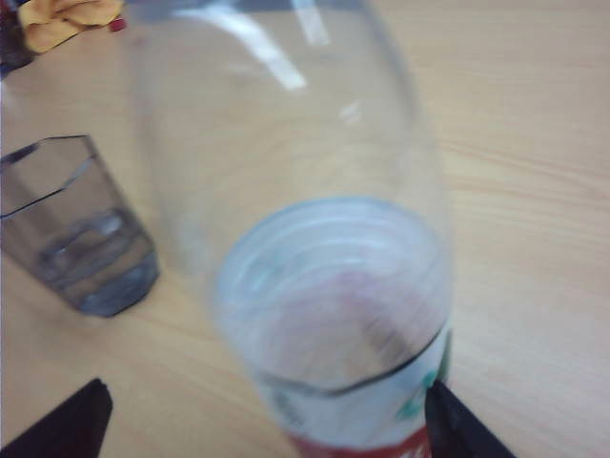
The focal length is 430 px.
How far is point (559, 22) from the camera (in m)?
0.482
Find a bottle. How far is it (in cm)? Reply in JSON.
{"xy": [284, 135], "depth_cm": 42.6}
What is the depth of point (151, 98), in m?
0.560
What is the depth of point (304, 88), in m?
0.489
